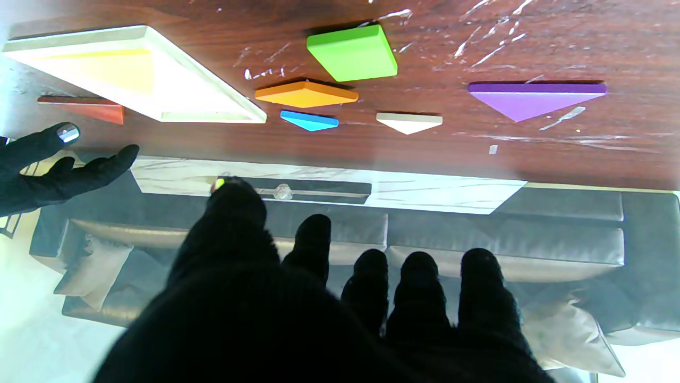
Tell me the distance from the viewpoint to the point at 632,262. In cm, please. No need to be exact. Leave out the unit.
54
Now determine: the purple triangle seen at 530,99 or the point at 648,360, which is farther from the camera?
point at 648,360
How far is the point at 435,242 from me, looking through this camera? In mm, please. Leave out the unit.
609
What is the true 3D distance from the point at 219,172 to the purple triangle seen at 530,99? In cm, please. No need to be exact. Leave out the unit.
62
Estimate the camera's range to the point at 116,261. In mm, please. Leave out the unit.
755
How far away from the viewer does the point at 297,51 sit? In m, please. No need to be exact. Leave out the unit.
0.21
